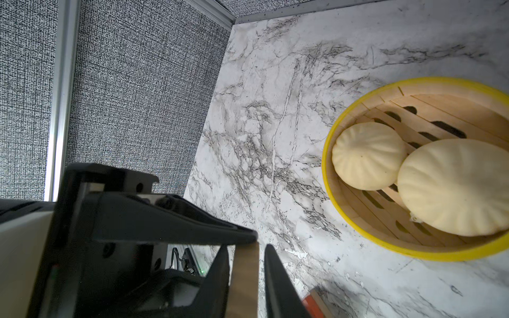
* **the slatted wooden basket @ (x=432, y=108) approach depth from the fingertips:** 12 centimetres.
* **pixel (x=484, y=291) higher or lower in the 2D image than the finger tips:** Lower.
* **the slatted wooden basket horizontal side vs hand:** Right.
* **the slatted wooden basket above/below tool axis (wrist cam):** 4 centimetres up.
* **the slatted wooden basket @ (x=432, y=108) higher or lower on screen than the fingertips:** Higher.
